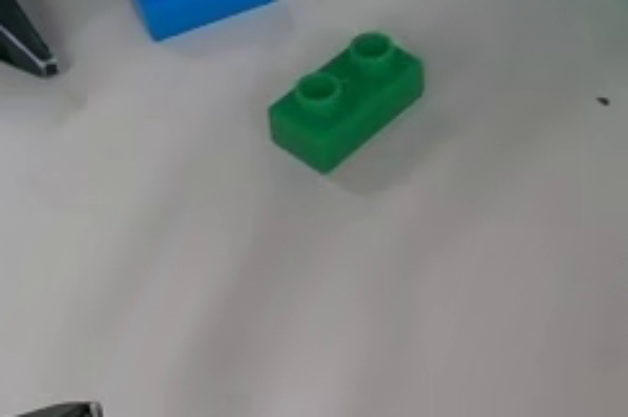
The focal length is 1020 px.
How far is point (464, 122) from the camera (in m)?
0.224
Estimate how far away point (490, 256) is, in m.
0.207
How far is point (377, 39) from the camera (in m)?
0.218
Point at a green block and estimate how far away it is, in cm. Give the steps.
Pixel: (346, 101)
Edge pixels: (285, 150), (405, 52)
Size in pixels = sqrt((405 - 285)^2 + (150 - 52)^2) = 155 px
Actual size ≈ 3.3 cm
Depth = focal length * actual size / size in pixels = 1020 * 3.3 / 155 = 21.7 cm
